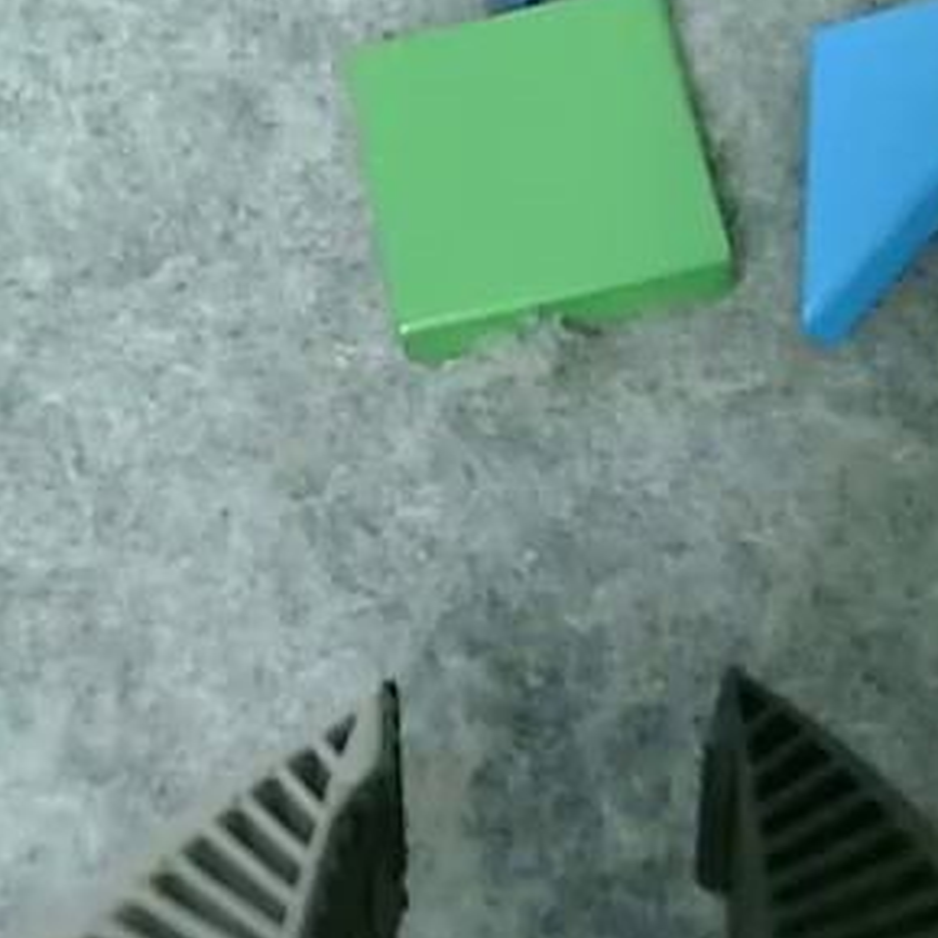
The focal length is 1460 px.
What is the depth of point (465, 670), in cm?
15.4
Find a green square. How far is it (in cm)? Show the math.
Pixel: (533, 144)
Opposite edges: (375, 207), (695, 135)
Span in the image = √((695 - 375)² + (207 - 135)²) = 328 px
Actual span ≈ 3.4 cm
Depth = focal length × actual span / span in the image = 1460 × 3.4 / 328 = 15.1 cm
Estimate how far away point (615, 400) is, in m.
0.16
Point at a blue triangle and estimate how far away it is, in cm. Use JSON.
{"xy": [929, 89], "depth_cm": 14.7}
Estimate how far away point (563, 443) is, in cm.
15.8
